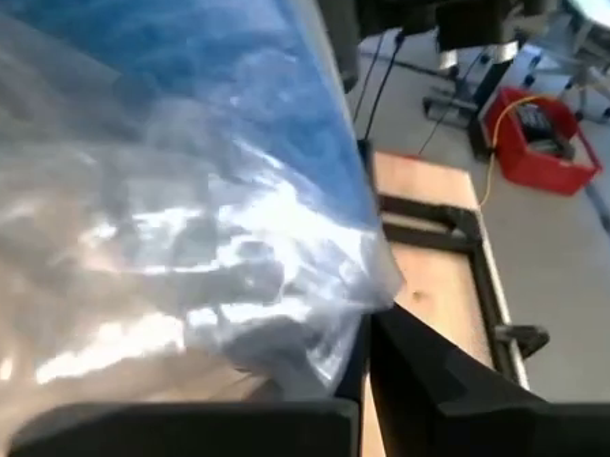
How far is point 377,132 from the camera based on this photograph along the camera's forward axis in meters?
2.27

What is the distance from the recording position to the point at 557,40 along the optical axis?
2.98 meters

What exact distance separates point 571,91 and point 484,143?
1171mm

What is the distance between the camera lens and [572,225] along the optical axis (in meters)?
2.14

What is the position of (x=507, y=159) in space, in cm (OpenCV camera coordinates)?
(105.2, -35.7, 224.1)

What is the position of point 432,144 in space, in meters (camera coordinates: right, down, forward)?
(0.671, -0.439, 2.292)

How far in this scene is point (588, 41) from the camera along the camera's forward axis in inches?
108.55

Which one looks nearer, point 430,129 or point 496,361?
point 496,361

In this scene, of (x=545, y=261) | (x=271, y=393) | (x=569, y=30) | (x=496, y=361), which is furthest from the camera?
(x=569, y=30)

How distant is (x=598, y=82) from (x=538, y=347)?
3.36 m

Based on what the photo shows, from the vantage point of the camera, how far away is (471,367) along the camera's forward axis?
0.07m

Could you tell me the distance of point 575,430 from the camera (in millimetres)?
34

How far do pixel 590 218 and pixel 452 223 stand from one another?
2004 millimetres

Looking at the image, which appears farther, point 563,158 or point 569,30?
point 569,30

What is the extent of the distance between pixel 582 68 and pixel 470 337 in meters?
3.34

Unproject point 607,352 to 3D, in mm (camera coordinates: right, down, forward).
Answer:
(1206, 497, 1675)

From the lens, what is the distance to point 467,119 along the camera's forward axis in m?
2.49

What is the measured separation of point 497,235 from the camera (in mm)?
1954

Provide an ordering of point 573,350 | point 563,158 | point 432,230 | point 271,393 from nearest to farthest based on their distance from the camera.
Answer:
1. point 271,393
2. point 432,230
3. point 573,350
4. point 563,158

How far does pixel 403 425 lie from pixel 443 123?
2581mm

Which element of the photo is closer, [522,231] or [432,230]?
[432,230]

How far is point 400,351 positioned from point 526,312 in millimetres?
1876

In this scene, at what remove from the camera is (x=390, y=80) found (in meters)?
2.62
